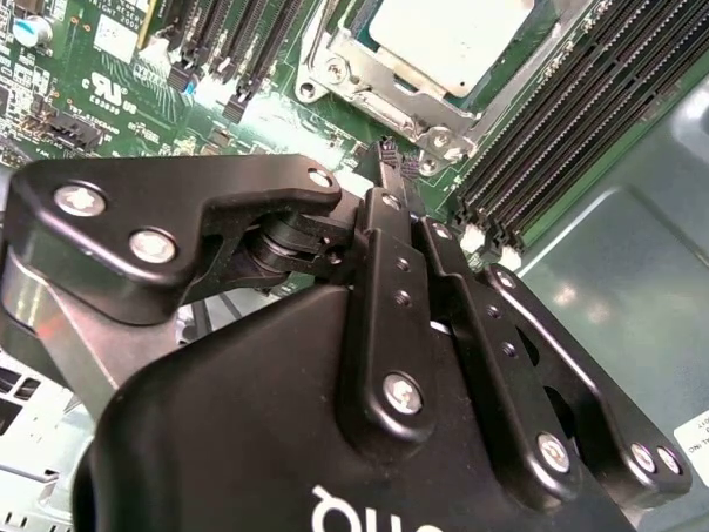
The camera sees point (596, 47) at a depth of 0.16 meters.
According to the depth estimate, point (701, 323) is 0.13 meters from the camera.
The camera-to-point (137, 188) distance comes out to 0.08 meters.
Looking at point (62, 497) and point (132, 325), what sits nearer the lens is point (132, 325).
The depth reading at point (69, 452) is 0.17 meters.
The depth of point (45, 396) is 0.20 meters.
